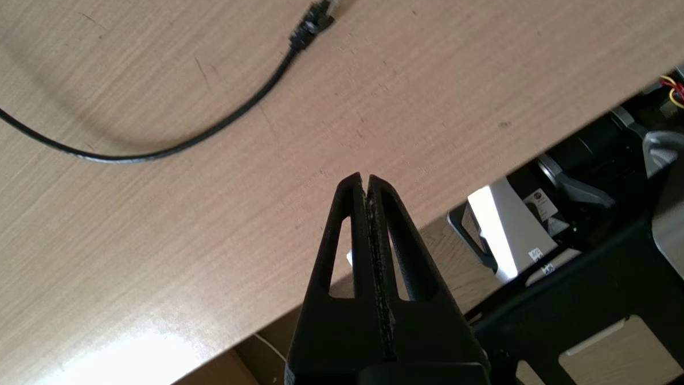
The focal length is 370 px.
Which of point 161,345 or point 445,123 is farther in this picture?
point 161,345

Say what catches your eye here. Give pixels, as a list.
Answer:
- thick black ethernet cable (208,133)

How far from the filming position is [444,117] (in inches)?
9.58

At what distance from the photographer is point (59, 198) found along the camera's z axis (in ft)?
0.994

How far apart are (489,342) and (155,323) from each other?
26.8cm

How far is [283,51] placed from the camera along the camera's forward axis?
249 millimetres

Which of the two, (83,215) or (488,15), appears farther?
(83,215)

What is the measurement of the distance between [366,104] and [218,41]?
0.111m

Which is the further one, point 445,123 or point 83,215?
point 83,215

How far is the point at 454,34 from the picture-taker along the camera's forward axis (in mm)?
231

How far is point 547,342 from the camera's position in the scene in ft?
0.794

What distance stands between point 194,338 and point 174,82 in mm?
208

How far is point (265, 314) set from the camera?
29.0cm

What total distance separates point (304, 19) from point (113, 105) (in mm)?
163

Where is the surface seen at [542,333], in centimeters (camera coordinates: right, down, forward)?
(13.0, 9.2, 24.1)

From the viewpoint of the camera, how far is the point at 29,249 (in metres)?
0.318

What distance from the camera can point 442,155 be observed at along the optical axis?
248 mm

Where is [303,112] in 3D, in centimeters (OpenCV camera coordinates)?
(-2.7, -5.4, 25.7)
